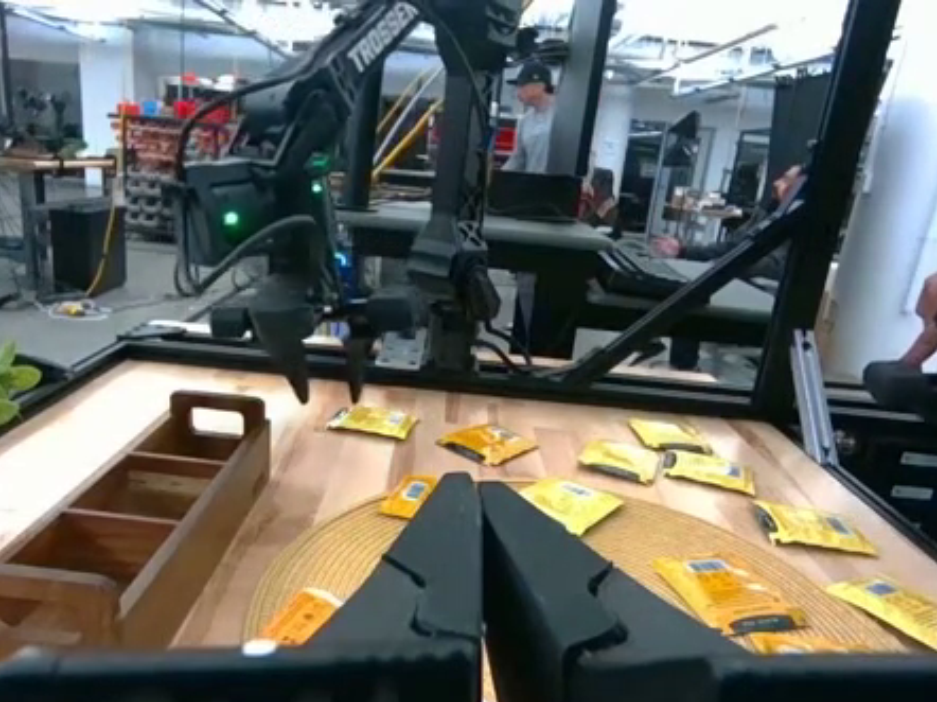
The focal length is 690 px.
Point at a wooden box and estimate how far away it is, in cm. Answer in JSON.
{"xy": [92, 584], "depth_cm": 29.7}
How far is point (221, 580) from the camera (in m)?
0.43
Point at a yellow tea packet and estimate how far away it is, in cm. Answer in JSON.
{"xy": [800, 527], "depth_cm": 55.5}
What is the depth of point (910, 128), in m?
3.25
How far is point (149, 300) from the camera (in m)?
3.77
